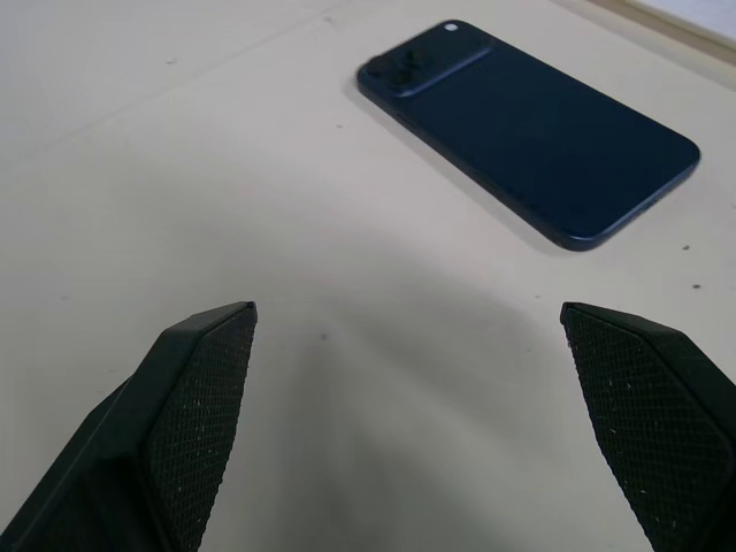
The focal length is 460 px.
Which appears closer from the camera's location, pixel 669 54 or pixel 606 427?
pixel 606 427

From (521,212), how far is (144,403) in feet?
0.500

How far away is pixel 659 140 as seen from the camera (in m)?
0.183

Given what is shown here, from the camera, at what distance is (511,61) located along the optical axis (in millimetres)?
222

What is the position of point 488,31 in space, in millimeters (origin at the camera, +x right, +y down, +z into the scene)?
(67, -137, 250)

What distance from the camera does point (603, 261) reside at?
0.556 ft

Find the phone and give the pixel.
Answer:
(529, 128)

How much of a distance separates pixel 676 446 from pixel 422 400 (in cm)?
7.9

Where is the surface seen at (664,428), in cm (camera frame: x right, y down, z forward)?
(4.5, 2.3, 6.8)

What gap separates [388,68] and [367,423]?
17.5cm

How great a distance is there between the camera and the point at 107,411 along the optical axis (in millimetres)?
62

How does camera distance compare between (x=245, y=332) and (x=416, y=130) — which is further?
(x=416, y=130)

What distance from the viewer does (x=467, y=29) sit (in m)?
0.238

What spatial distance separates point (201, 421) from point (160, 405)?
1.2 centimetres

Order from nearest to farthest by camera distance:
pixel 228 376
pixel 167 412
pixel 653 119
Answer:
1. pixel 167 412
2. pixel 228 376
3. pixel 653 119

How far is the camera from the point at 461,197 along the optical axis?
193 mm

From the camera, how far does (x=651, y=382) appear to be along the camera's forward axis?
71mm

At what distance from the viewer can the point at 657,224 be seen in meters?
0.176
